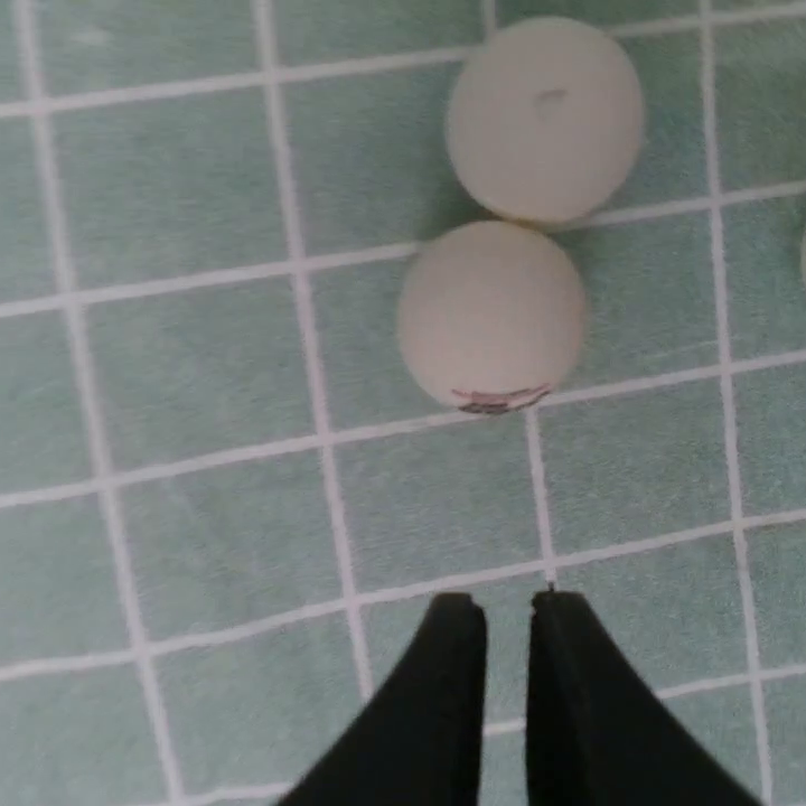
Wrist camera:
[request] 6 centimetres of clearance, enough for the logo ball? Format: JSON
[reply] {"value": true}
